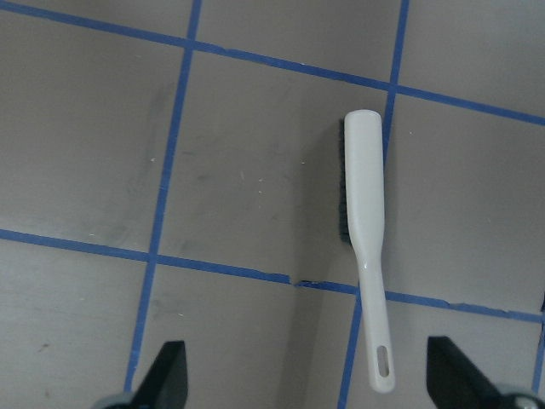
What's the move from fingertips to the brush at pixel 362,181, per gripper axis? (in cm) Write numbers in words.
eight centimetres to the right; six centimetres up; twenty-six centimetres forward
